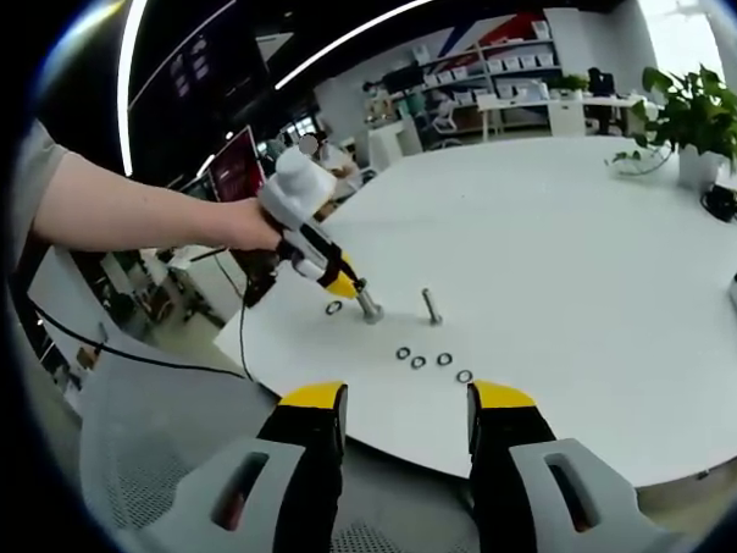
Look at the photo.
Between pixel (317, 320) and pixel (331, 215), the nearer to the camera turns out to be pixel (317, 320).
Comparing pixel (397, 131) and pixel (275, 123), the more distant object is pixel (275, 123).
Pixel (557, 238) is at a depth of 35.4 cm.
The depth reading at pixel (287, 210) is 25.9 cm.
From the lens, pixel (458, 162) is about 84.4 cm away.
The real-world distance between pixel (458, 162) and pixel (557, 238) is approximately 60.5 cm.
